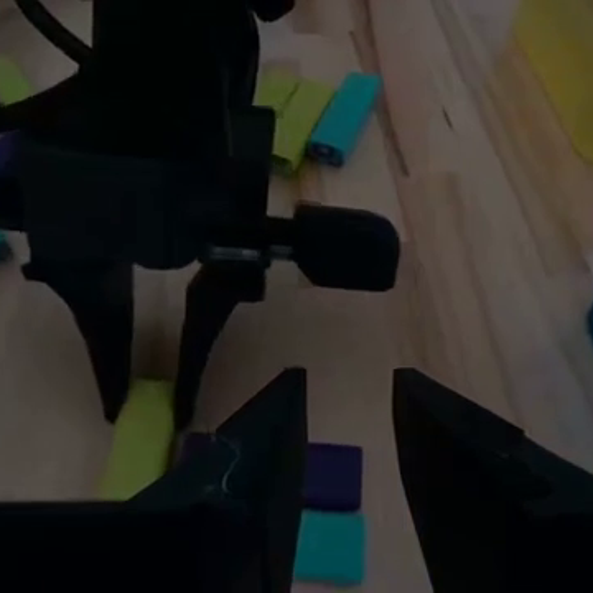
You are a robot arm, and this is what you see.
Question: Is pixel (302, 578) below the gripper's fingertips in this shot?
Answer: yes

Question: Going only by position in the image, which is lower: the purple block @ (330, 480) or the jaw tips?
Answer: the purple block @ (330, 480)

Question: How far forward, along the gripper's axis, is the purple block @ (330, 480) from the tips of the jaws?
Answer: 8.3 centimetres

